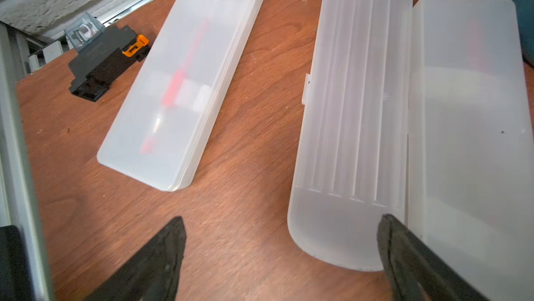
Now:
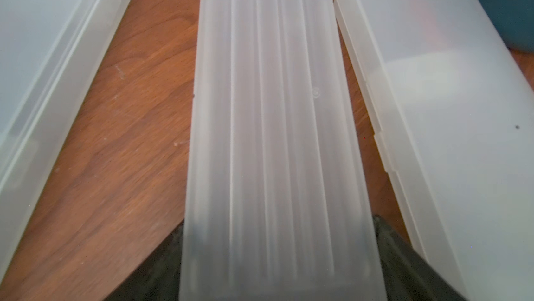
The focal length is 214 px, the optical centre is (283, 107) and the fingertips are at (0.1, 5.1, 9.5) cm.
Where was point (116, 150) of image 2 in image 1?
[252, 105]
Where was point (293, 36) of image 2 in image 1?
[377, 52]
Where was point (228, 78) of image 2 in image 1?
[327, 72]
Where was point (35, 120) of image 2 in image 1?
[221, 83]
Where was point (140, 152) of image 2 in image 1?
[266, 108]
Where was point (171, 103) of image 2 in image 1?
[284, 82]
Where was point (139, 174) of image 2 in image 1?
[266, 121]
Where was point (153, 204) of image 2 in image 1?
[273, 139]
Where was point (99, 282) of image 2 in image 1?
[245, 173]
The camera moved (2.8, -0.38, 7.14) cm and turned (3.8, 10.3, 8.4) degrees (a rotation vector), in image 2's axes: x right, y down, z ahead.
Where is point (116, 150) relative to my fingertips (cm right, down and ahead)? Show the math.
Match in image 1: (252, 105)
Lens distortion: small
With the camera's turn undone = (252, 105) rotated by (-3.8, -10.3, -8.4) degrees = (212, 127)
Shift in x = 212 − 116 = 96 px
Pixels from centre = 212 − 283 = -71 px
Depth = (focal length × move right − pixels from centre × move ahead) / shift = (214 × 2.8 − (-71) × 7.14) / 96 = (599.2 − (-506.94)) / 96 = 1106.14 / 96 = 11.5 cm
Right of the camera = (x − centre x) × depth / focal length = (116 − 283) × 11.5 / 214 = -9.0 cm
Down from the camera = (y − centre y) × depth / focal length = (150 − 107) × 11.5 / 214 = 2.3 cm
From the fingertips = (right, down, depth) − fingertips = (-9.0, 2.3, 11.5) − (0.1, 5.1, 9.5) = (-9.1, -2.8, 2.0) cm
Would closing now pinch that exact spot? no
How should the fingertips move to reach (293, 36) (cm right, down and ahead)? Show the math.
Match in image 1: (377, 52)
Lens distortion: small, but non-square pixels can throw off triangulation
Estimated depth ≈ 11.3 cm
Right of the camera ≈ 0.5 cm
Down from the camera ≈ -3.5 cm
From the fingertips = (right, down, depth) − fingertips = (0.5, -3.5, 11.3) − (0.1, 5.1, 9.5) = (0.4, -8.6, 1.8) cm
Would closing now pinch that exact spot? no
